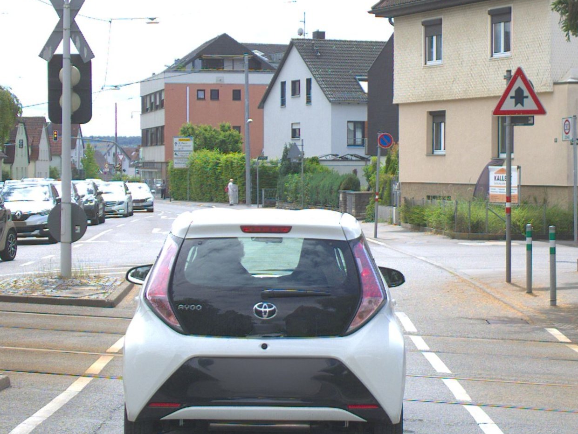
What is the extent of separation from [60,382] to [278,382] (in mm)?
5051

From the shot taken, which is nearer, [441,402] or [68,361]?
[441,402]

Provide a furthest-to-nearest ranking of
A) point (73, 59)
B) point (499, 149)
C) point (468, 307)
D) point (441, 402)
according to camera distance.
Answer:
point (499, 149)
point (73, 59)
point (468, 307)
point (441, 402)

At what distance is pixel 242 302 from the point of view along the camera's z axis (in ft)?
28.1

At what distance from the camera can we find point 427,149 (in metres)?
50.9

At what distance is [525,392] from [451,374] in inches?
40.5

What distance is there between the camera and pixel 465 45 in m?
48.4

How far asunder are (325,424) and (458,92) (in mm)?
40978

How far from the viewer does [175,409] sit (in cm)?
845

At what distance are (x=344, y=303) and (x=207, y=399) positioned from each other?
886 mm

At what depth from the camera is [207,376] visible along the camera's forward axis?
845cm

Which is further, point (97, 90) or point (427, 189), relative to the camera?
point (427, 189)

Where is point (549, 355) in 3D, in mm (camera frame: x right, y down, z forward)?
(2569, 1353, 15730)

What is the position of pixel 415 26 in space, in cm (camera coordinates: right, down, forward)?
(407, -607, 5124)

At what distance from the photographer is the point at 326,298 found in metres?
8.70

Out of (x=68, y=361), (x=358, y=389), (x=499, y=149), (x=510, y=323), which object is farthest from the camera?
(x=499, y=149)

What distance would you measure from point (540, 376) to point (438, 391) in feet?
4.79

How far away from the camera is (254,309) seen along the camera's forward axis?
8.54 meters

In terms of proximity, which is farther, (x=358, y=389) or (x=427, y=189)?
(x=427, y=189)

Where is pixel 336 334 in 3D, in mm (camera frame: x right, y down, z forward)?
(251, 620, 8509)

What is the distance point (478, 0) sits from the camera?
155 feet

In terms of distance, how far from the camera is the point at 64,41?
23092 mm

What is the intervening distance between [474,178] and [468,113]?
200 cm
